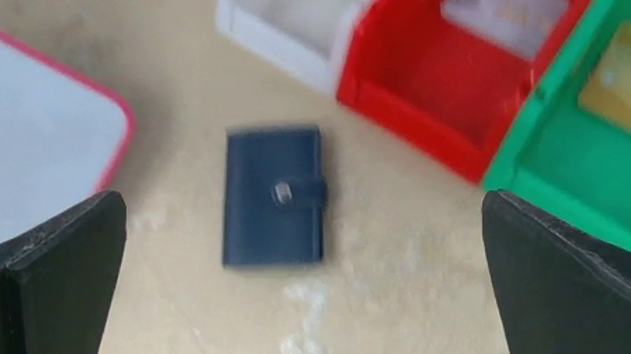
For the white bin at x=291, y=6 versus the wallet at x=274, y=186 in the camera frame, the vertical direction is up.
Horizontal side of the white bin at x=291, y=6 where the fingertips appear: right
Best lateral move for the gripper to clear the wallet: right.
